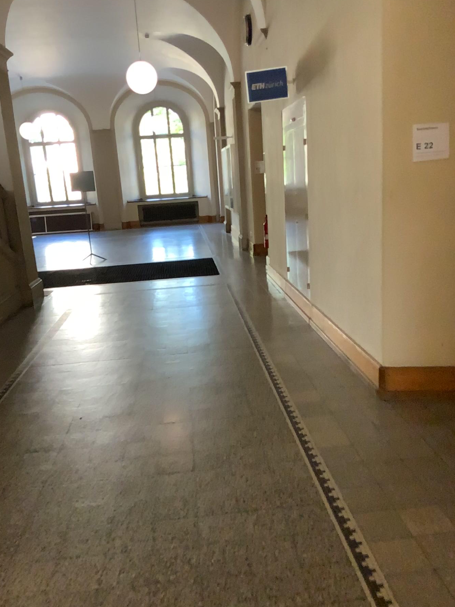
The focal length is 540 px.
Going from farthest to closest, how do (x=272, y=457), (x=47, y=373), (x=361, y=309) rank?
(x=47, y=373) > (x=361, y=309) > (x=272, y=457)

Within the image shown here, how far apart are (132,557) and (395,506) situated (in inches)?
47.4

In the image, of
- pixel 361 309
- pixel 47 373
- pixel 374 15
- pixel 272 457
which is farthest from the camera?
pixel 47 373

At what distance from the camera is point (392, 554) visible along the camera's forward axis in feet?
7.19

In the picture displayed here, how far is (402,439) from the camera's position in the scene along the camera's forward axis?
3.09m

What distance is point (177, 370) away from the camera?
173 inches

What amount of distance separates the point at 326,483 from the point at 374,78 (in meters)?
2.35

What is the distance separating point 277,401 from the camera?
12.2 feet

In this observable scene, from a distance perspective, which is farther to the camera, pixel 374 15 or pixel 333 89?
pixel 333 89

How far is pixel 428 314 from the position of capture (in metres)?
3.55

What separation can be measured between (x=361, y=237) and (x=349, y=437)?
142cm

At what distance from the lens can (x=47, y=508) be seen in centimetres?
264

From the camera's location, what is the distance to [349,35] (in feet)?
12.0

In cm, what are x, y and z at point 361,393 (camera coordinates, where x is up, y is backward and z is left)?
(-63, -375, -93)

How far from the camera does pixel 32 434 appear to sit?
3443mm

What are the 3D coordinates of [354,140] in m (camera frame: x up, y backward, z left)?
(1.14, -3.77, -0.89)

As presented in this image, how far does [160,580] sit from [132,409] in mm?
1673

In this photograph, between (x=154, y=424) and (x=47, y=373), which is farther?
(x=47, y=373)

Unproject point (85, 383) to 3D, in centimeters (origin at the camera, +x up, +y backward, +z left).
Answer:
(-63, -423, 112)

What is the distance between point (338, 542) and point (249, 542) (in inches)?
14.9

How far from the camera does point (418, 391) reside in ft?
12.0

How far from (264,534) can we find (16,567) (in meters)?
1.05

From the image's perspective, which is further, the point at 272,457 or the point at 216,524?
the point at 272,457
